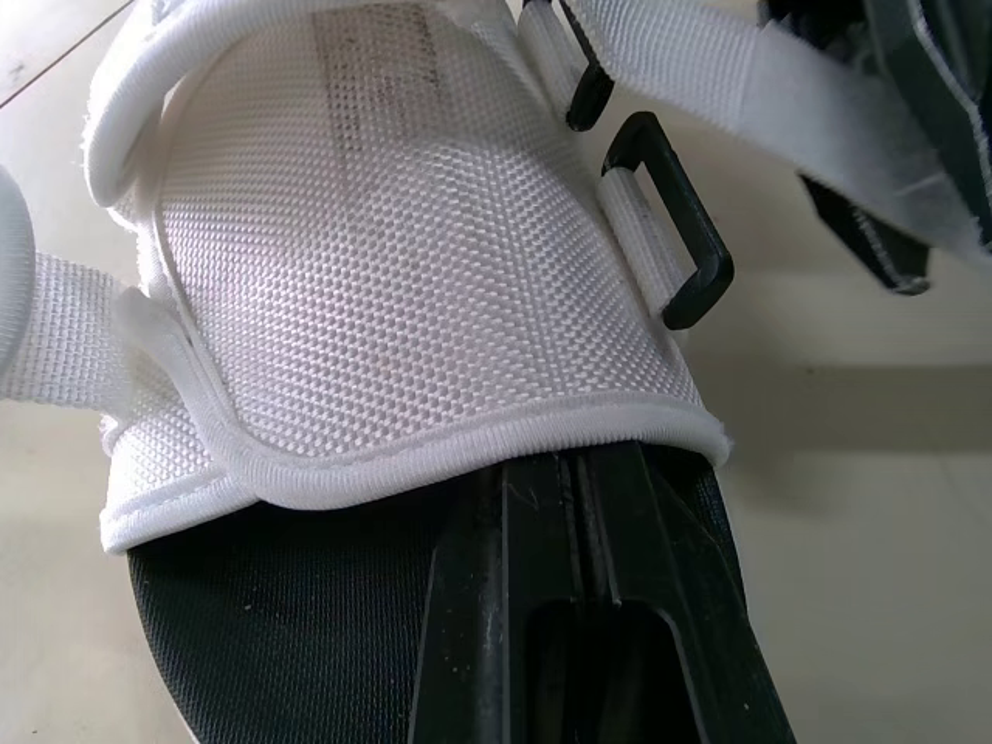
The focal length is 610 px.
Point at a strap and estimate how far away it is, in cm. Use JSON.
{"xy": [760, 84], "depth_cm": 8.3}
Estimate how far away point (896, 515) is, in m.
0.11
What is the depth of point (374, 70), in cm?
9.2
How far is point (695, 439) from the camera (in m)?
0.08
